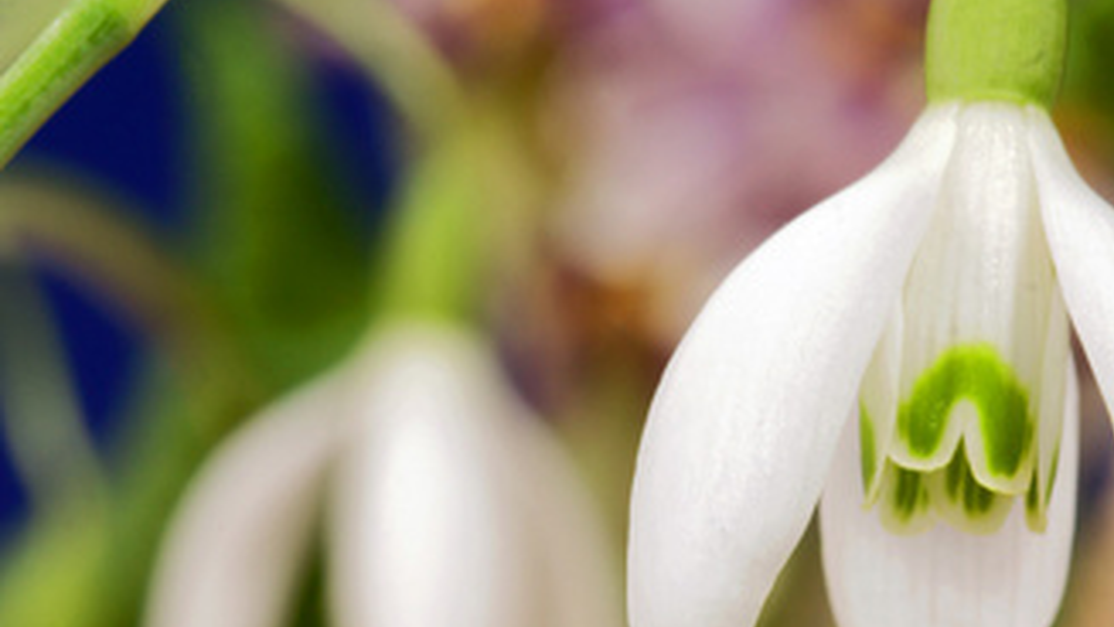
Camera-to-snowdrop flower seen at (407,591) range (m)?
Answer:
0.124 m
Next, the distance between the inner petal cup seen at (969,345) and the snowdrop flower seen at (407,591). Measure in m.
Answer:
0.048 m
What is the maximum extent of the inner petal cup seen at (969,345) (m)?
Answer:
0.011 m
